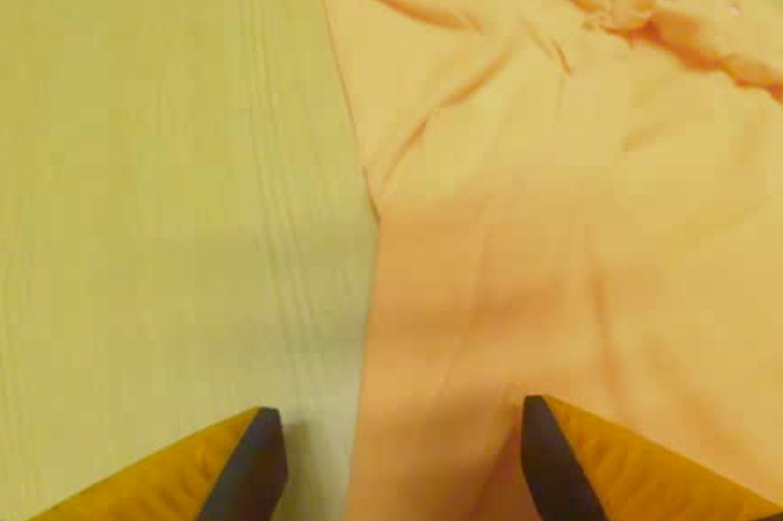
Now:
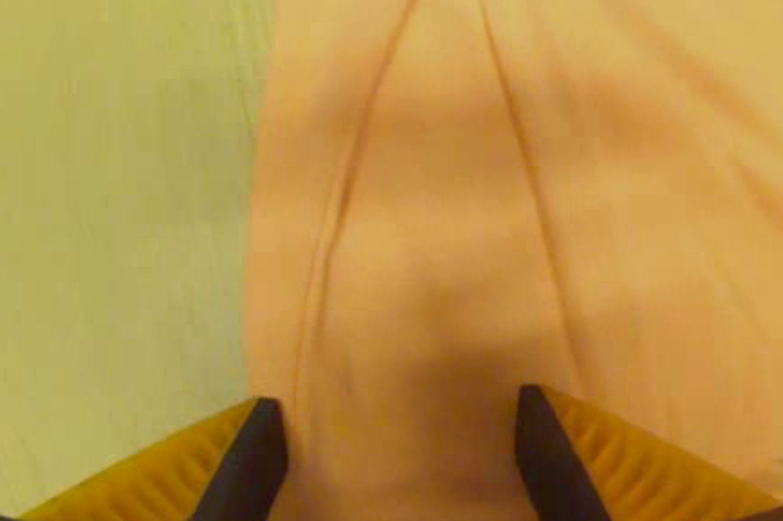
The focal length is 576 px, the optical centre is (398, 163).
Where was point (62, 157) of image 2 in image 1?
out of view
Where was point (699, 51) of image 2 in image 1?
[774, 468]
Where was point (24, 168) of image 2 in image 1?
out of view
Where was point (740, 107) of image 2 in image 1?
out of view
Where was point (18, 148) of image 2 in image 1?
hidden
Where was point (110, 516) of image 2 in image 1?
on the gripper
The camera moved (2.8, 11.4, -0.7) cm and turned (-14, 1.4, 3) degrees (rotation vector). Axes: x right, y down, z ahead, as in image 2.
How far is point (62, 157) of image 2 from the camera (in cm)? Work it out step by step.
In image 1: out of view, so can't triangulate
Depth ≈ 17.0 cm
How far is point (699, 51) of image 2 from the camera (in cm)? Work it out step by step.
In image 1: (774, 468)
Lens distortion: too large to triangulate
Depth ≈ 16.9 cm
